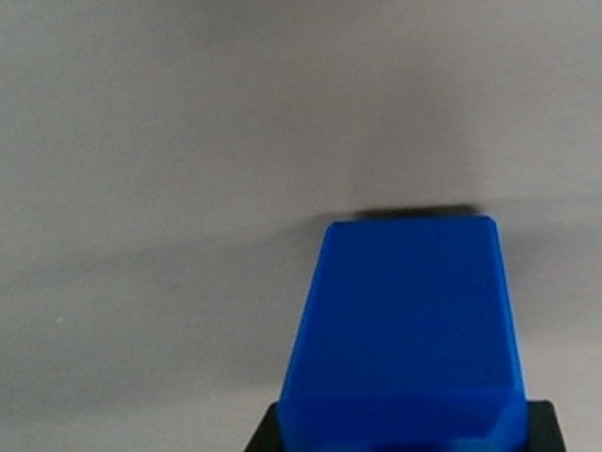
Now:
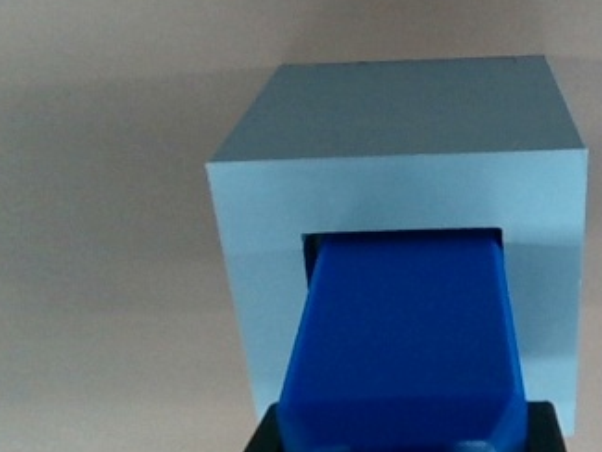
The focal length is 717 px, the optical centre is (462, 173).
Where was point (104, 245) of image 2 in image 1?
out of view
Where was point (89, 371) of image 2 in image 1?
out of view
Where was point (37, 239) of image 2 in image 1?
out of view
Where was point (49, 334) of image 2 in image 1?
[586, 265]
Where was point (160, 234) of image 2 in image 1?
out of view
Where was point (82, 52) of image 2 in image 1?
out of view
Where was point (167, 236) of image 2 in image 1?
out of view
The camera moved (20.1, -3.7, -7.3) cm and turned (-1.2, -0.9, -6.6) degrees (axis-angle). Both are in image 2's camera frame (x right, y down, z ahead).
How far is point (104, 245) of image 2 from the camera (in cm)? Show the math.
In image 1: out of view, so can't triangulate
Depth by eye ≈ 26.6 cm
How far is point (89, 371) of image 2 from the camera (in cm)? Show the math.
In image 1: out of view, so can't triangulate
Depth by eye ≈ 29.0 cm
